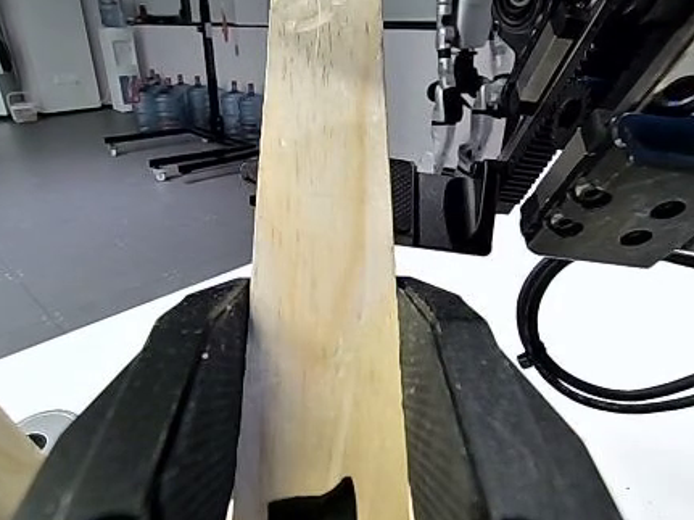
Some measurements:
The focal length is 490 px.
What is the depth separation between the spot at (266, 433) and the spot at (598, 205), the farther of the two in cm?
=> 2.3 cm
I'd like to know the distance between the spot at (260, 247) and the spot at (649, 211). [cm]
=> 8.4 cm
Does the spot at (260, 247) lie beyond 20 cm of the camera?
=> no
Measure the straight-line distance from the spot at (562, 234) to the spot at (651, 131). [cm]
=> 2.9 cm
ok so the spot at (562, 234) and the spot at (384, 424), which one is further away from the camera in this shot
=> the spot at (562, 234)
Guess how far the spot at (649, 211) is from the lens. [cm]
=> 10.7 cm
